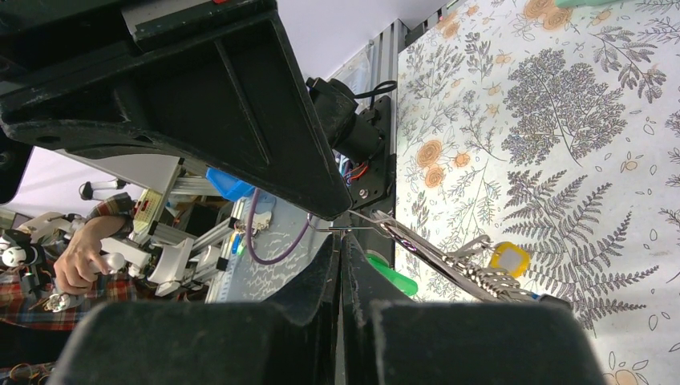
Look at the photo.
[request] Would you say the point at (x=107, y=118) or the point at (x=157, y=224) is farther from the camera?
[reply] the point at (x=157, y=224)
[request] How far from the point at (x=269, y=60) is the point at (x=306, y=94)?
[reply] 2.0 cm
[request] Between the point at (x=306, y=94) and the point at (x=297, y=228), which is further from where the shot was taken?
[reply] the point at (x=297, y=228)
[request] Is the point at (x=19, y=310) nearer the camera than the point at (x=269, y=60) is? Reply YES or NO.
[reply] NO
